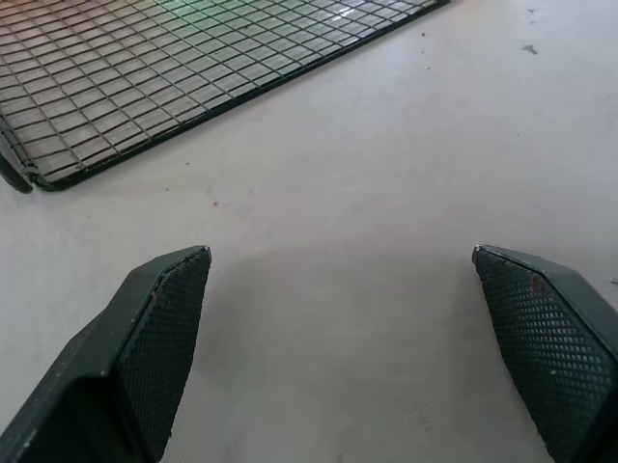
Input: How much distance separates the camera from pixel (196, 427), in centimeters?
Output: approximately 8.2cm
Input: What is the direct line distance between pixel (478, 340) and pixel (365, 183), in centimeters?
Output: approximately 6.2cm
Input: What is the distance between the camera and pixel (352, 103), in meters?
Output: approximately 0.164m
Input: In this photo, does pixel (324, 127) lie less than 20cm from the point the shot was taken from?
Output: yes
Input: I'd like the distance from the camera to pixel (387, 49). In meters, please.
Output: approximately 0.194m
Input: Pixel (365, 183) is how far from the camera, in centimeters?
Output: approximately 13.2cm
